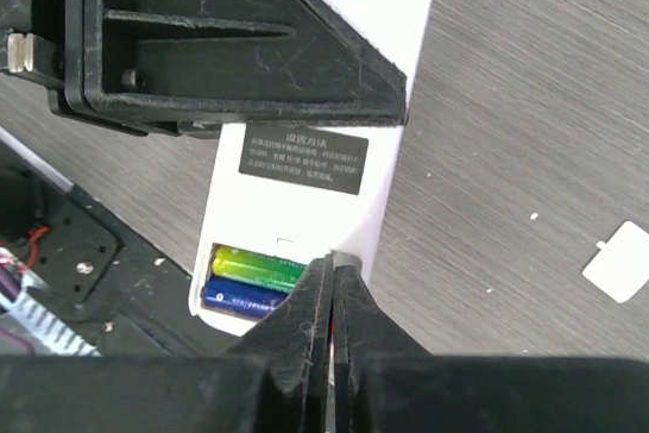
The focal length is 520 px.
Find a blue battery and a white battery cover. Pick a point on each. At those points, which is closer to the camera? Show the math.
Blue battery: pixel (237, 300), depth ~ 15.6 cm
White battery cover: pixel (625, 262), depth ~ 35.3 cm
Comparison: 15.6 < 35.3
Closer: blue battery
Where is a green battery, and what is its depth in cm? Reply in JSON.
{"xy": [258, 267], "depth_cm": 15.5}
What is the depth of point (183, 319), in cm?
41.6
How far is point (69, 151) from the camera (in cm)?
43.9
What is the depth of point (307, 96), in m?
0.138
